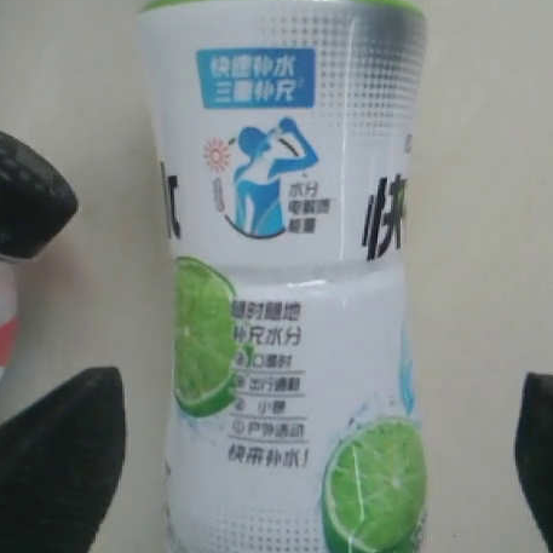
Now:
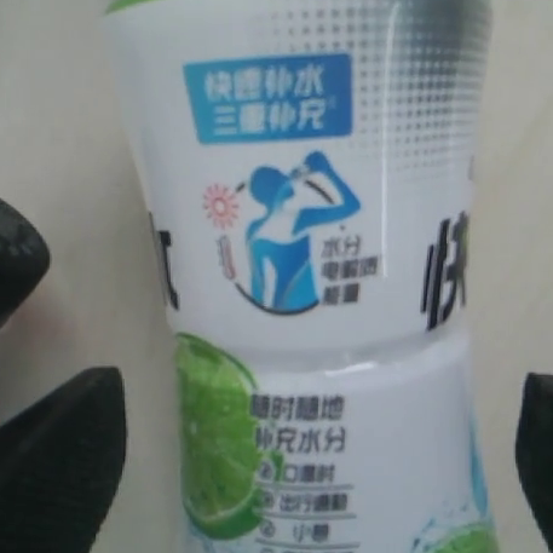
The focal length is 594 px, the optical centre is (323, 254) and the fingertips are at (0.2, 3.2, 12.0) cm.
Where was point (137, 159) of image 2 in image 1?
[154, 121]
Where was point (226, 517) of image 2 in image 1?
[208, 398]
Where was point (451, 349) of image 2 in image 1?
[388, 278]
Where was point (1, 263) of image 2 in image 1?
[43, 200]
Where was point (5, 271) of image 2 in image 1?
[45, 207]
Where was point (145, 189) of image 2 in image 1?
[159, 144]
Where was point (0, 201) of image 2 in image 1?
[41, 157]
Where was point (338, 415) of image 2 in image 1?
[296, 316]
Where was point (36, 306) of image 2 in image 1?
[60, 254]
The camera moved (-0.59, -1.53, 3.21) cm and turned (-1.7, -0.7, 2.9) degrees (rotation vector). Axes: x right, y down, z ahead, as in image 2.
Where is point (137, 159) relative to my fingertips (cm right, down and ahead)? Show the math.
Same point in image 1: (154, 121)
Lens distortion: small
With the camera's turn undone = (154, 121) rotated by (1.7, 0.7, -2.9) degrees = (154, 111)
Disparity in y = 111 − 159 = -48 px
Pixels from centre = 111 − 254 = -143 px
Depth = (focal length × move down − pixels from centre × move ahead) ÷ disparity = (594 × (-1.53) − (-143) × 3.21) ÷ (-48) = (-908.82 − (-459.03)) ÷ (-48) = -449.79 ÷ (-48) = 9.4 cm
Right of the camera = (x − centre x) × depth ÷ focal length = (137 − 323) × 9.4 ÷ 594 = -2.9 cm
Down from the camera = (y − centre y) × depth ÷ focal length = (159 − 254) × 9.4 ÷ 594 = -1.5 cm
From the fingertips = (right, down, depth) − fingertips = (-2.9, -1.5, 9.4) − (0.2, 3.2, 12.0) = (-3.1, -4.7, -2.6) cm
Between the fingers? no
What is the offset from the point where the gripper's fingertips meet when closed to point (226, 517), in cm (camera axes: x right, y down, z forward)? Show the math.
Same point in image 1: (208, 398)
Lens distortion: small
With the camera's turn undone = (208, 398) rotated by (1.7, 0.7, -2.9) degrees = (223, 385)
Disparity in y = 385 − 517 = -132 px
Pixels from centre = 385 − 254 = 131 px
Depth = (focal length × move down − pixels from centre × move ahead) ÷ disparity = (594 × (-1.53) − 131 × 3.21) ÷ (-132) = (-908.82 − 420.51) ÷ (-132) = -1329.33 ÷ (-132) = 10.1 cm
Right of the camera = (x − centre x) × depth ÷ focal length = (226 − 323) × 10.1 ÷ 594 = -1.6 cm
Down from the camera = (y − centre y) × depth ÷ focal length = (517 − 254) × 10.1 ÷ 594 = 4.5 cm
From the fingertips = (right, down, depth) − fingertips = (-1.6, 4.5, 10.1) − (0.2, 3.2, 12.0) = (-1.8, 1.3, -1.9) cm
Between the fingers? yes
